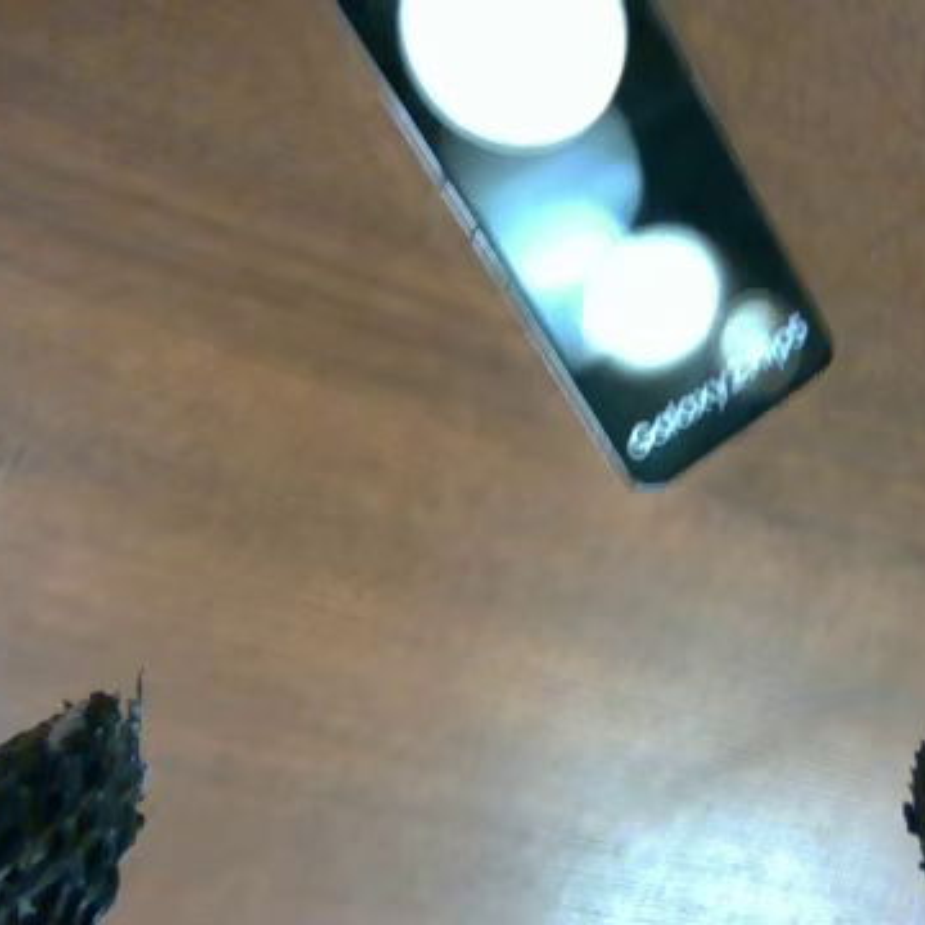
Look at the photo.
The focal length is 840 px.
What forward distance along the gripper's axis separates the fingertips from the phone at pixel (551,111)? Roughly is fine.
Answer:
Approx. 16 centimetres.
